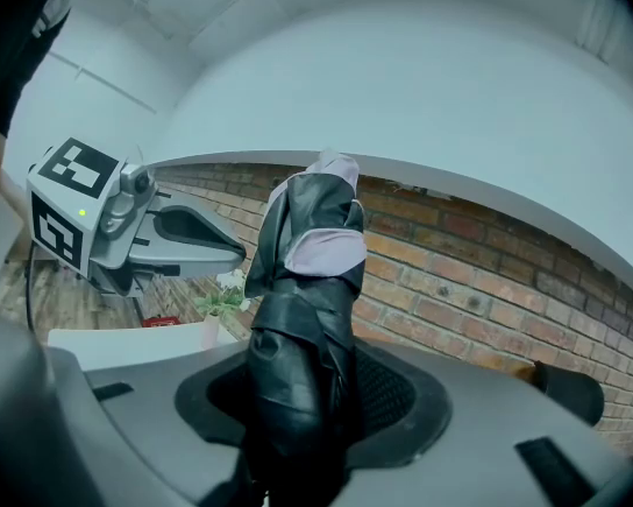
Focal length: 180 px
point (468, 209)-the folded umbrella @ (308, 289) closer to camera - the folded umbrella @ (308, 289)
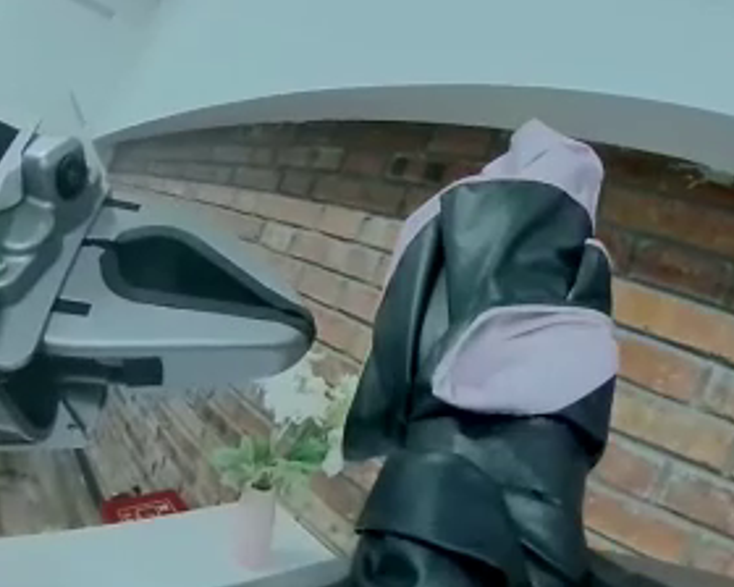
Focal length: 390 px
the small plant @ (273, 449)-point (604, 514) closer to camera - point (604, 514)
